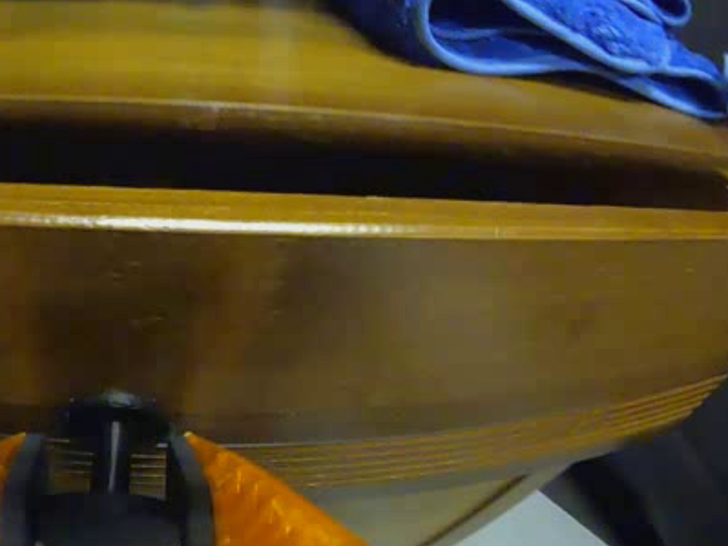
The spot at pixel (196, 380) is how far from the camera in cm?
12.3 cm
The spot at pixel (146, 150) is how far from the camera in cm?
13.0 cm
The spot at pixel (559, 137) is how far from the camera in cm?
16.8 cm
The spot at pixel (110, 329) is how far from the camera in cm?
10.8 cm
